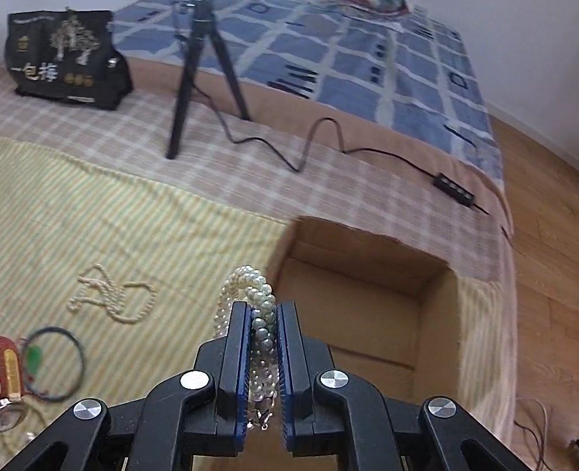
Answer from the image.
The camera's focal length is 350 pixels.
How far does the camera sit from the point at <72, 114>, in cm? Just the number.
42.5

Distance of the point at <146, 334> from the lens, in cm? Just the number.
28.2

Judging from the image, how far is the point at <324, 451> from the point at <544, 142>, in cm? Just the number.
192.7

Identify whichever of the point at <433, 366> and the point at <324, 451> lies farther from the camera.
point at <433, 366>

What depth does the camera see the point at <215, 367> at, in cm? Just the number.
8.6

